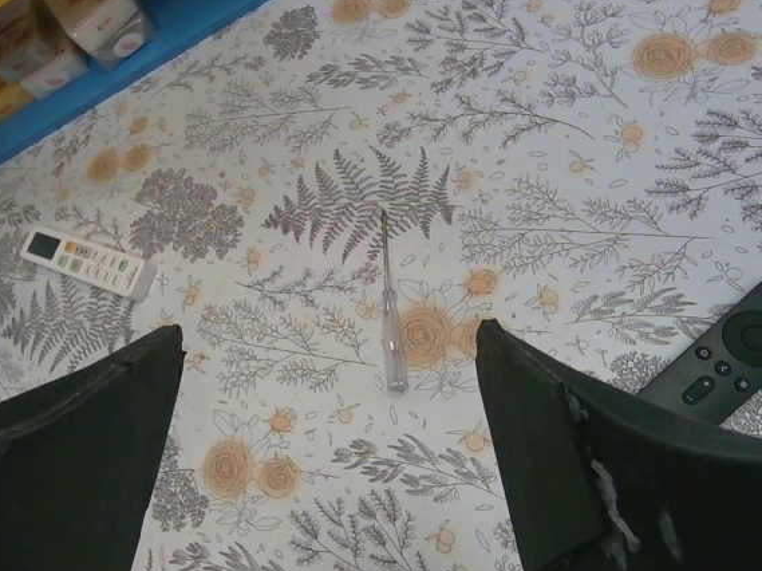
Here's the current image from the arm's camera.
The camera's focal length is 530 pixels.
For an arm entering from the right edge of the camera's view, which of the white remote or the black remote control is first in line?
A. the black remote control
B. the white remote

A

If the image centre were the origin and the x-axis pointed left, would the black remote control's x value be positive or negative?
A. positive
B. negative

B

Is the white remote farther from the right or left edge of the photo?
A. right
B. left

A

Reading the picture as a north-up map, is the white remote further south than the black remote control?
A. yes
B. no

B

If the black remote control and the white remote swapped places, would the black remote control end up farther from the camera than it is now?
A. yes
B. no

A

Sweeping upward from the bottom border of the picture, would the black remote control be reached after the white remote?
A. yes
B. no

B

